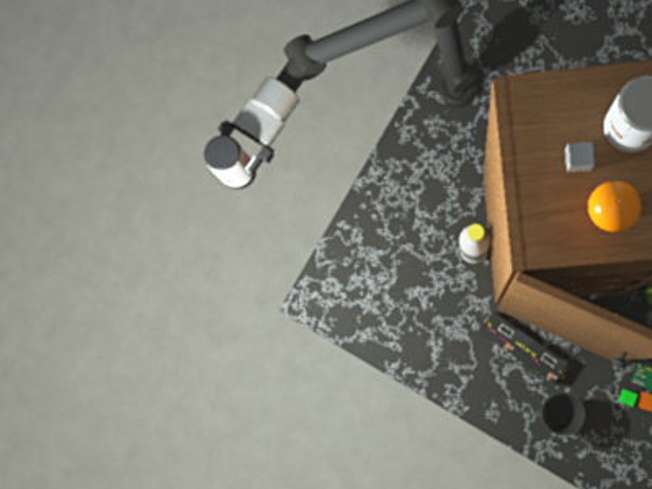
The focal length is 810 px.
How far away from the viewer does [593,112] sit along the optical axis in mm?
1132

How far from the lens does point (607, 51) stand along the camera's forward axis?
5.749 ft

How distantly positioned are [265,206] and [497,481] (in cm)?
113.5

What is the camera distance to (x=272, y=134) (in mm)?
1463

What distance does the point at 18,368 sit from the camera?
273.3 cm

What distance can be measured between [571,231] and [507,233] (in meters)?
0.089

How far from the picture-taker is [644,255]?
42.96 inches

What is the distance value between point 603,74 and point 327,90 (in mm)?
1628

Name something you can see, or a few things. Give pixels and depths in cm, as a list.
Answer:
- can [229,162]: 141.1 cm
- cup [562,414]: 165.2 cm

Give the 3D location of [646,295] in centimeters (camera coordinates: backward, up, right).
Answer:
(-163.2, -10.5, 66.4)

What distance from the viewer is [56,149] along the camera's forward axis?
2.827 m

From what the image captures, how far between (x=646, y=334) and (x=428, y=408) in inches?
57.80

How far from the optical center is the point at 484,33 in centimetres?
180.5

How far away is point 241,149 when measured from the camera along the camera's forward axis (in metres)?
1.418

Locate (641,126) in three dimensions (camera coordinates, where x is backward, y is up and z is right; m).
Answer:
(-1.010, 0.151, 0.404)
